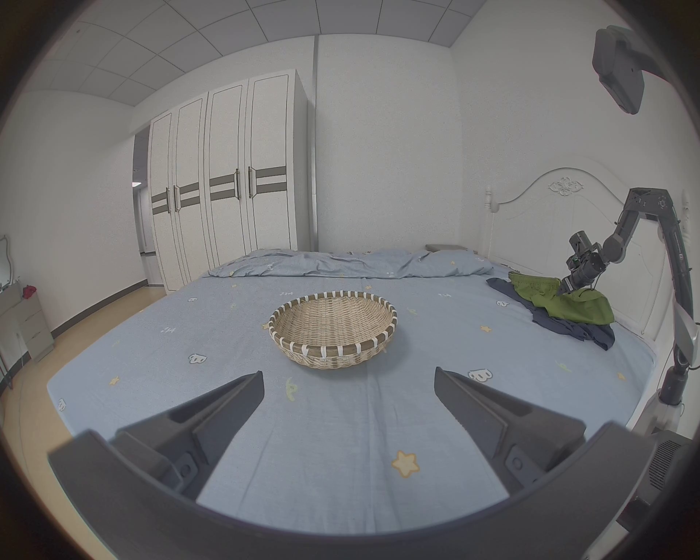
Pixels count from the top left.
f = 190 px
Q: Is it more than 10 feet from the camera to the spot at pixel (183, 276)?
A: No.
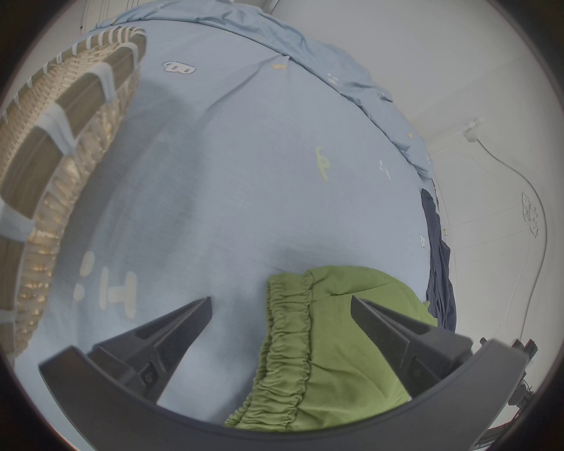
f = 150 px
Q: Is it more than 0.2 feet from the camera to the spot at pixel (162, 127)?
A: Yes.
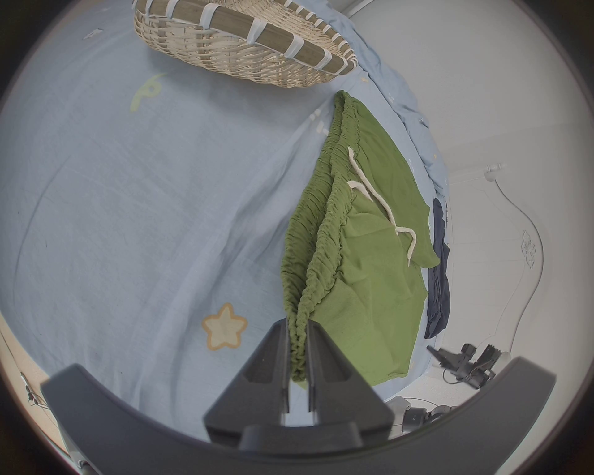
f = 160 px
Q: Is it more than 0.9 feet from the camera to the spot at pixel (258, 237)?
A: No.
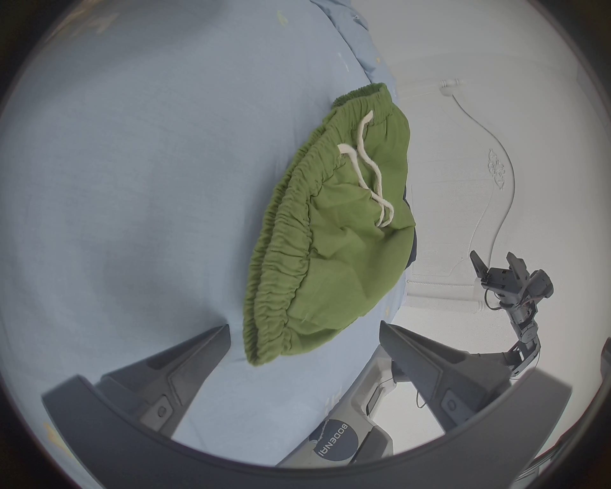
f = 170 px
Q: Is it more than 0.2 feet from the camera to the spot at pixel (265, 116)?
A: Yes.
